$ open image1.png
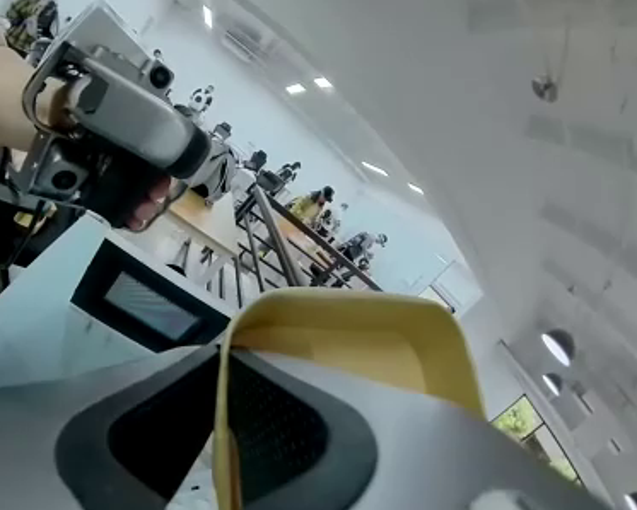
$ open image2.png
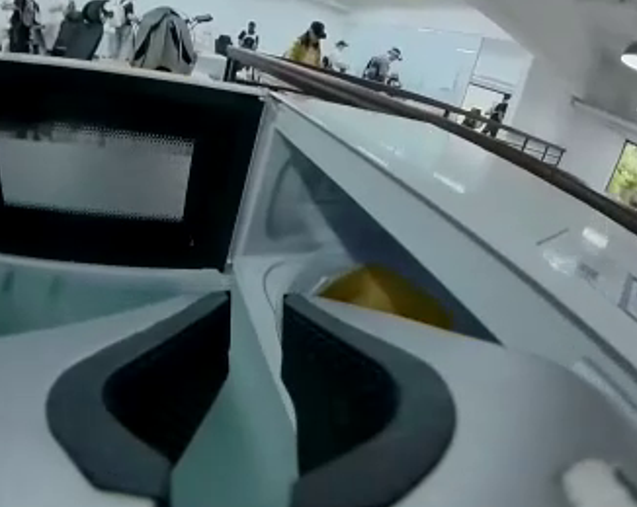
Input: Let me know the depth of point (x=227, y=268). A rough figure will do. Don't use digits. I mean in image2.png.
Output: three hundred ninety-six millimetres
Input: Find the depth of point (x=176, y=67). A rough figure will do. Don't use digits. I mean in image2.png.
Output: one thousand one hundred eighty-one millimetres
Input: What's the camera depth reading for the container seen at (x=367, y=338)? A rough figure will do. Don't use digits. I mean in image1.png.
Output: one hundred sixty-nine millimetres
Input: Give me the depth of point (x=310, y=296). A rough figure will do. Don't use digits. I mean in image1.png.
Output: one hundred thirty-eight millimetres
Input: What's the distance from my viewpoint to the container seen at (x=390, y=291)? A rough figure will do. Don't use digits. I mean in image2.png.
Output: three hundred sixty-eight millimetres
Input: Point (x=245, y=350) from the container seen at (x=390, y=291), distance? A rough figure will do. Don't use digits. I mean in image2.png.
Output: one hundred seventy-six millimetres
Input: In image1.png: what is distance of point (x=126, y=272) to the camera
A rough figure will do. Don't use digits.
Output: four hundred fifty-three millimetres
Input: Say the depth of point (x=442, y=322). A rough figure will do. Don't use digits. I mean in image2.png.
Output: three hundred forty-one millimetres
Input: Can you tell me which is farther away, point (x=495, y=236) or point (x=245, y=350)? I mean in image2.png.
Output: point (x=245, y=350)
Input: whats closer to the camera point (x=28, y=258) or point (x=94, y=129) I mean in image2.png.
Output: point (x=94, y=129)
